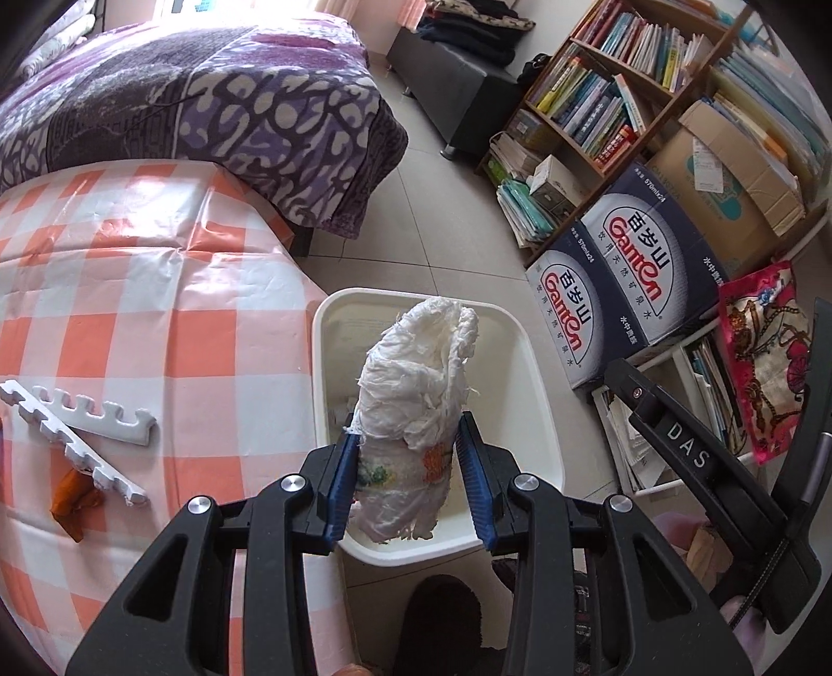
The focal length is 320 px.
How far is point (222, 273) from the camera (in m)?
0.23
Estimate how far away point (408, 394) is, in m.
0.10
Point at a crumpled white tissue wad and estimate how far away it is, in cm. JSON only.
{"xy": [416, 385], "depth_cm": 9.5}
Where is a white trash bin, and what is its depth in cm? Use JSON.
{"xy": [541, 442], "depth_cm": 29.1}
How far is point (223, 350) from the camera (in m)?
0.20
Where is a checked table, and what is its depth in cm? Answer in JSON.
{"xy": [155, 311], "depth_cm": 19.0}
